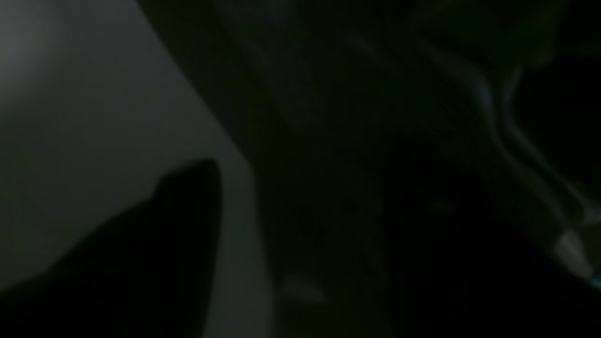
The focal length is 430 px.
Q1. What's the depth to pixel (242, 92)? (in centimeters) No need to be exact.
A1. about 11 cm

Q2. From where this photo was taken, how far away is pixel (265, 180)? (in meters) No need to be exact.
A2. about 0.11 m

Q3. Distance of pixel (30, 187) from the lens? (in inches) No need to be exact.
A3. about 3 in

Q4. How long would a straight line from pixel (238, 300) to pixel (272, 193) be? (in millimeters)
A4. about 28 mm

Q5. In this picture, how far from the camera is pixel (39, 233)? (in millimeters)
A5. about 88 mm

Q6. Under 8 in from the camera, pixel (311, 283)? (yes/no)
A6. yes

